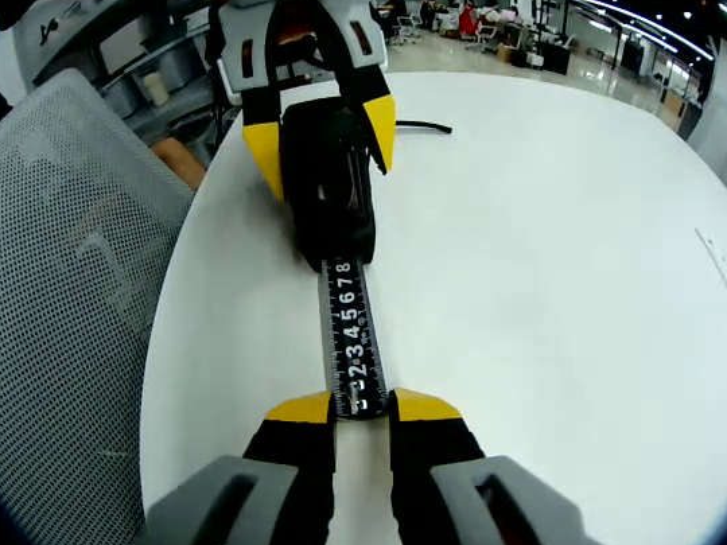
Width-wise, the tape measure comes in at 2.4cm.
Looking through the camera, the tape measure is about 11.2cm away.
